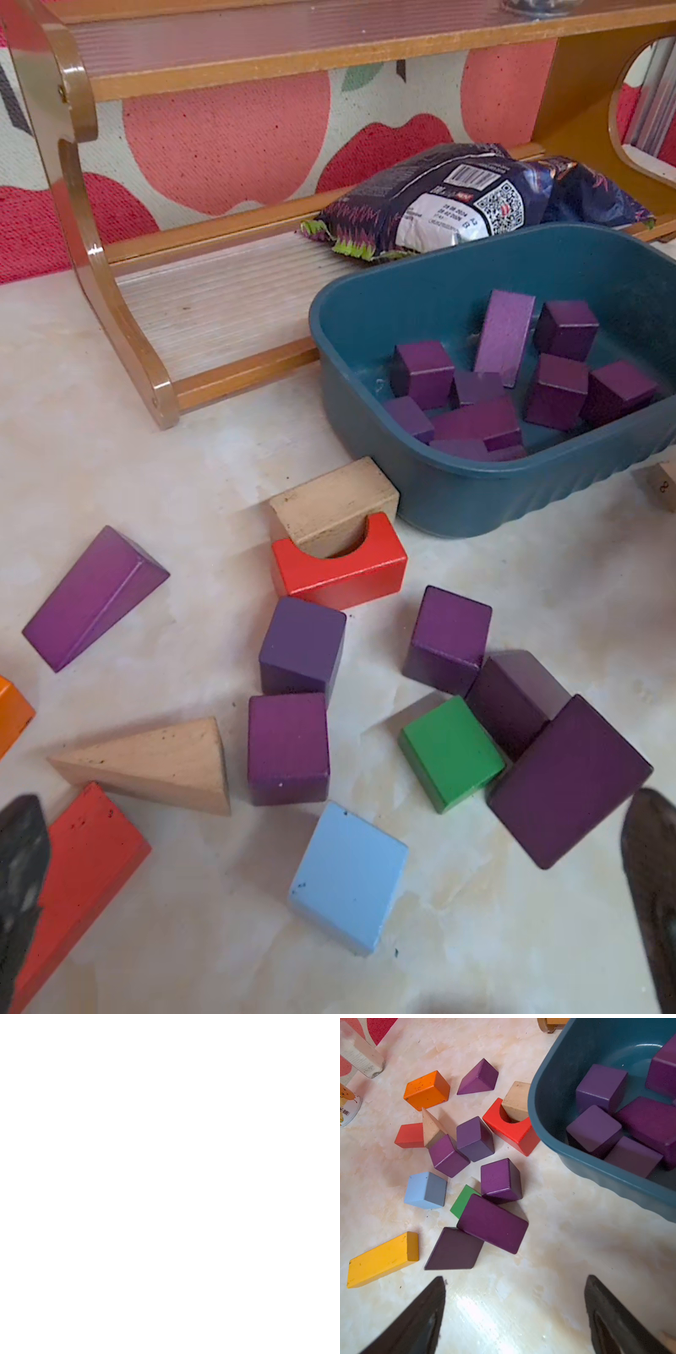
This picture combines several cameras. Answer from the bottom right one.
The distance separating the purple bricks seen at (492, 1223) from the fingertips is 6.9 centimeters.
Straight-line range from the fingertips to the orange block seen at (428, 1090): 26.6 centimeters.
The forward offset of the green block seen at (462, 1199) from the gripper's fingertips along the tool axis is 10.1 centimeters.
